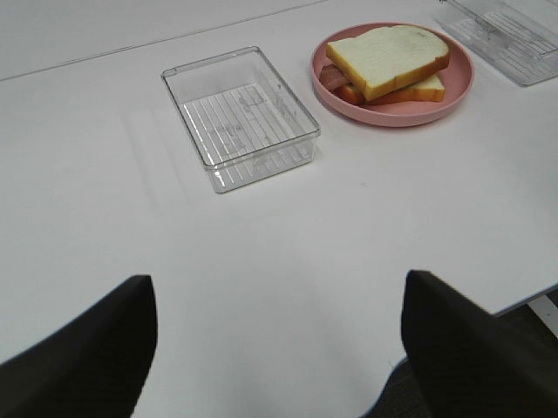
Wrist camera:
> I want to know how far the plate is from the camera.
~54.1 centimetres
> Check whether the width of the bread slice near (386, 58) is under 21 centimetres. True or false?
true
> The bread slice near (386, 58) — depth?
~54.0 centimetres
